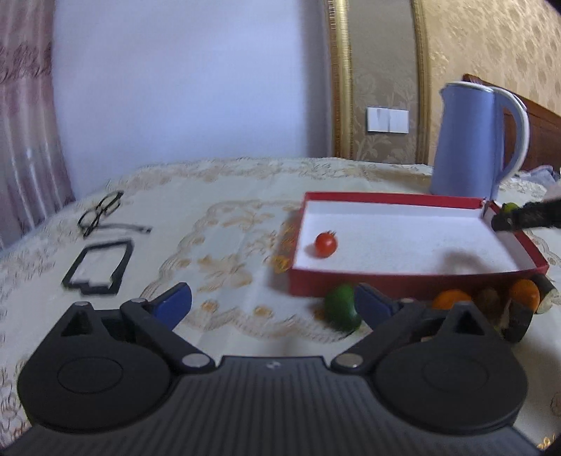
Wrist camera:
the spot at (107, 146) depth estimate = 94.3 cm
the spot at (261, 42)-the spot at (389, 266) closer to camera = the spot at (389, 266)
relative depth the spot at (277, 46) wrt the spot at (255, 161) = 11.5 cm
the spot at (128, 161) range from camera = 97.8 cm
